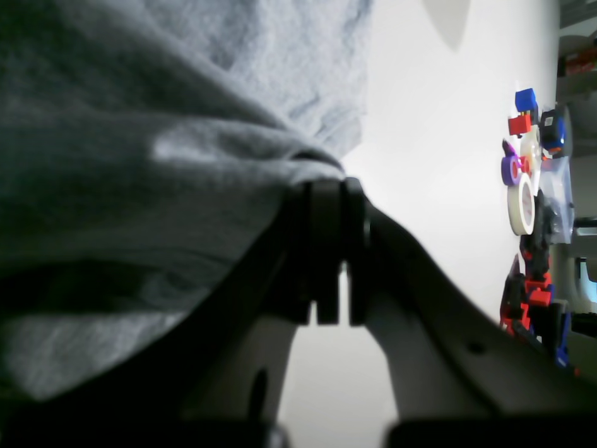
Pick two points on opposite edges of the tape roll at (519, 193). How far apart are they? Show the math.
Actual size ≈ 11.5 cm
Edge pixels: (521, 174), (521, 234)
Apparent size = 234 − 174 = 60 px
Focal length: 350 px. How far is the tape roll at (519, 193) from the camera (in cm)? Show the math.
Depth = focal length × actual size / apparent size = 350 × 11.5 / 60 = 67.1 cm
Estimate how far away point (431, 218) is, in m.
0.40
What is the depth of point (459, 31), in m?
0.49
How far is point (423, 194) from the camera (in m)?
0.38
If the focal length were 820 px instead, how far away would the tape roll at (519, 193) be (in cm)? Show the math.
Depth = focal length × actual size / apparent size = 820 × 11.5 / 60 = 157.2 cm
